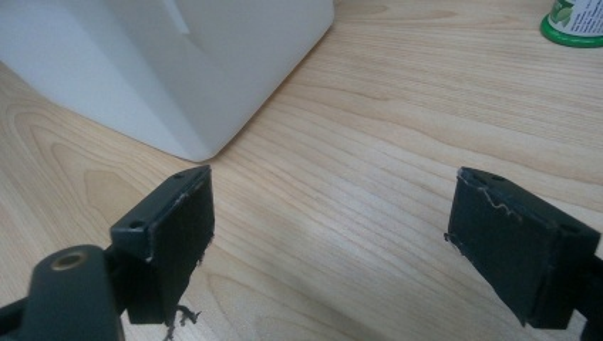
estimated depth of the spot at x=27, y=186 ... 8.0 inches
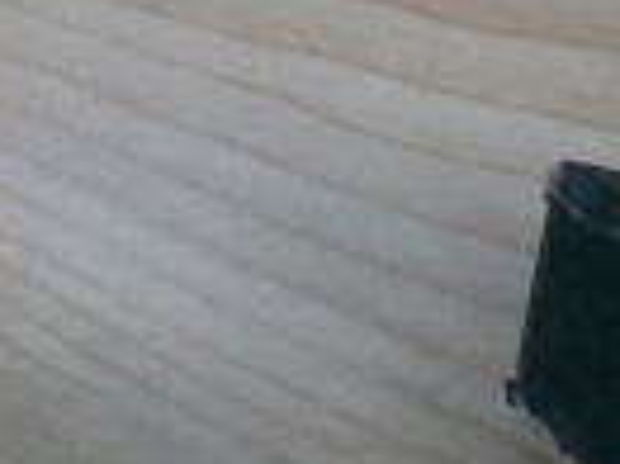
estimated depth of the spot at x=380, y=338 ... 4.8 inches
